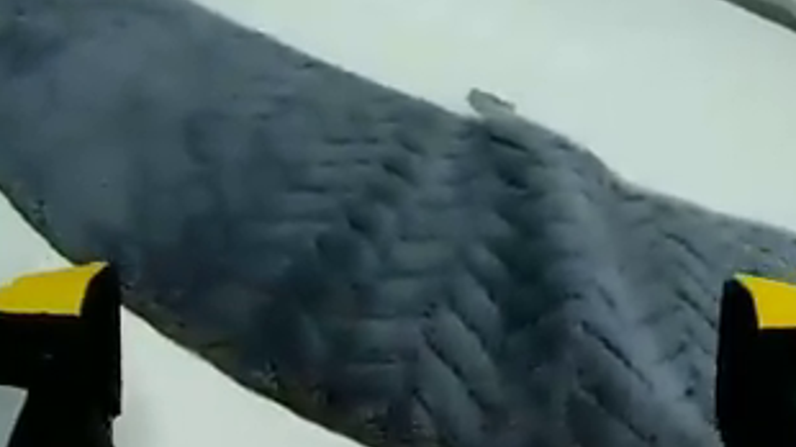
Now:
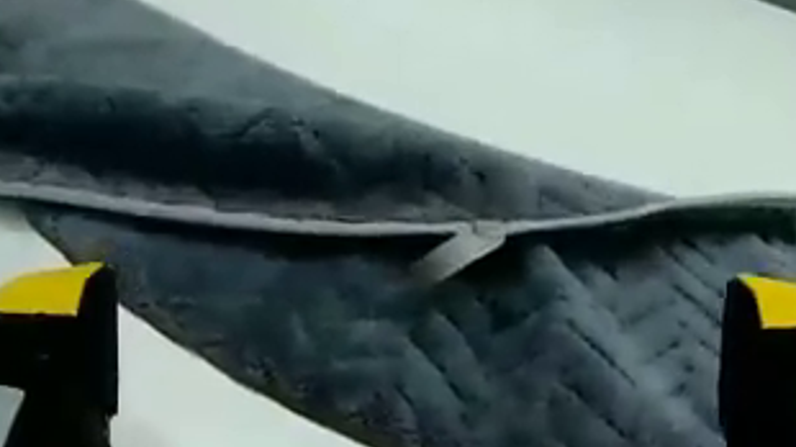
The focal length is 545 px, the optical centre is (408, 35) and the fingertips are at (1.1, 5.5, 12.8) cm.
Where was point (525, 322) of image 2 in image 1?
[539, 322]
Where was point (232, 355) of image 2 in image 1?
[238, 358]
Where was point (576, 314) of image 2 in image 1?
[590, 314]
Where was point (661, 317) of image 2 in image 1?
[668, 321]
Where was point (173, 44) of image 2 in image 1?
[162, 9]
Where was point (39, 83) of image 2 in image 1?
[22, 43]
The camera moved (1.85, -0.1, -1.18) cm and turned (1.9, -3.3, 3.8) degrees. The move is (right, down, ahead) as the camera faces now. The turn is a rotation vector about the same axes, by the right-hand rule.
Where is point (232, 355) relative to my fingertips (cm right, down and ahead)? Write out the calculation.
In image 1: (238, 358)
Lens distortion: too large to triangulate
Depth ≈ 13.5 cm
Right of the camera ≈ -5.2 cm
Down from the camera ≈ 9.5 cm
Offset = (right, down, depth) - fingertips = (-5.2, 9.5, 13.5) - (1.1, 5.5, 12.8) = (-6.3, 4.0, 0.7) cm
Between the fingers? no
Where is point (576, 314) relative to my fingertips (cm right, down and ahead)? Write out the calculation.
In image 1: (590, 314)
Lens distortion: too large to triangulate
Depth ≈ 16.0 cm
Right of the camera ≈ 5.6 cm
Down from the camera ≈ 9.4 cm
Offset = (right, down, depth) - fingertips = (5.6, 9.4, 16.0) - (1.1, 5.5, 12.8) = (4.5, 3.9, 3.2) cm
Between the fingers? no
